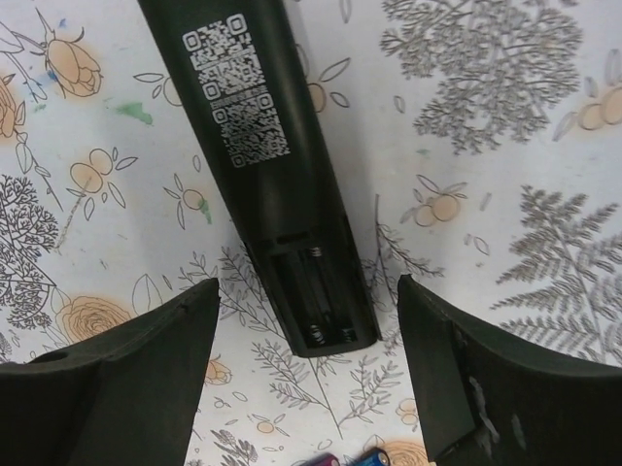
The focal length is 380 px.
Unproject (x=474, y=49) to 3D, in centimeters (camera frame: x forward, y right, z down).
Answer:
(11.4, 4.9, -5.7)

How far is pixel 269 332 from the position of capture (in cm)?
17.2

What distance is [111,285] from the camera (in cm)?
16.8

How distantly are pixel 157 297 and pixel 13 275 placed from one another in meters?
0.07

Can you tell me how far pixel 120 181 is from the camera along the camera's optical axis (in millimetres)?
144

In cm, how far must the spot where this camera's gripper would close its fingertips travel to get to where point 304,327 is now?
1.9

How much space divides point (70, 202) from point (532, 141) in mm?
171

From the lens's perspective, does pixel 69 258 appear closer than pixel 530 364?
No

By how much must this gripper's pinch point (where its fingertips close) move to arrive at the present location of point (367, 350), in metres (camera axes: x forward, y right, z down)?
(0.023, 0.027, 0.032)

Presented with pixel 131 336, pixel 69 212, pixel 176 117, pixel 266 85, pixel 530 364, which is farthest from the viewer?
pixel 69 212

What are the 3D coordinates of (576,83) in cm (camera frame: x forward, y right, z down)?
(11.6, 8.1, -4.7)

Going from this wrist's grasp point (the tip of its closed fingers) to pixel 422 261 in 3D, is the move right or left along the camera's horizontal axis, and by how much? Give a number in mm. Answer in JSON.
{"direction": "right", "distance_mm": 45}

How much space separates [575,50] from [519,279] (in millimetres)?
81

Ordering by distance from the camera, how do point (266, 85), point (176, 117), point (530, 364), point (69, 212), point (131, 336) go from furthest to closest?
point (69, 212), point (176, 117), point (266, 85), point (131, 336), point (530, 364)

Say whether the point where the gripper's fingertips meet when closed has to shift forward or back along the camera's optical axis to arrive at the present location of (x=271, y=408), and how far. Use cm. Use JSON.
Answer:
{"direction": "forward", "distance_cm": 4.7}

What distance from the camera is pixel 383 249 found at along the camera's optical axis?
148 millimetres

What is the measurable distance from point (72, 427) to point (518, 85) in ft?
0.46

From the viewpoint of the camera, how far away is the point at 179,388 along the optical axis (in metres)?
0.10

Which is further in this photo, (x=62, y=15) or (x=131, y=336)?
(x=62, y=15)

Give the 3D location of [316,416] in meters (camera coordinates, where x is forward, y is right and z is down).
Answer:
(0.196, 0.003, 0.092)

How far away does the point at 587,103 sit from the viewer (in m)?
0.12

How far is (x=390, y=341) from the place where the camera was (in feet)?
0.55

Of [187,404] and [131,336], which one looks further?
[187,404]

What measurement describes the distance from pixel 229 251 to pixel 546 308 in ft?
0.43

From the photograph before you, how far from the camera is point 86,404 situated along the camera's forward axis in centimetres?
6.2

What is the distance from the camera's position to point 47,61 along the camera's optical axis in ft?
0.41

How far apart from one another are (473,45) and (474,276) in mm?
83
